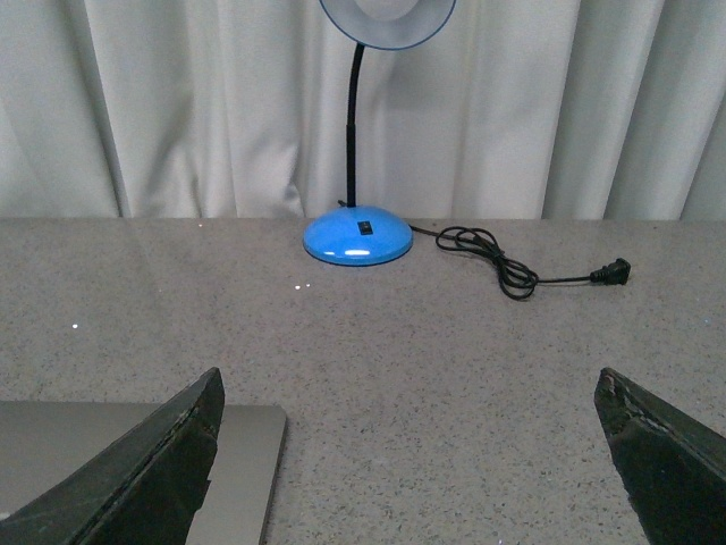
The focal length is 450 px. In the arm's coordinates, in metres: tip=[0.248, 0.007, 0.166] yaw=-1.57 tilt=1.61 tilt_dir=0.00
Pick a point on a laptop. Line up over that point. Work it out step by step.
Laptop: pixel (244, 454)
Where the gripper would land: below the image
Offset right in the image ≈ -0.093 m
Offset up in the image ≈ 0.134 m
Image right, in the arm's axes = (cos(yaw), sin(yaw)) = (cos(-1.57), sin(-1.57)) = (0.001, -1.000)
Image up, in the arm's axes = (-sin(yaw), cos(yaw)) = (1.000, 0.001)
Move = offset right × image right + offset up × image up = -0.093 × (0.001, -1.000) + 0.134 × (1.000, 0.001) = (0.134, 0.093) m
Target = tip + move = (0.248, 0.007) + (0.134, 0.093) = (0.382, 0.100) m
Distance to move = √(0.134² + 0.093²) = 0.163 m
Lined up before the move (within 0.02 m)? 0.163 ≥ 0.02, so no
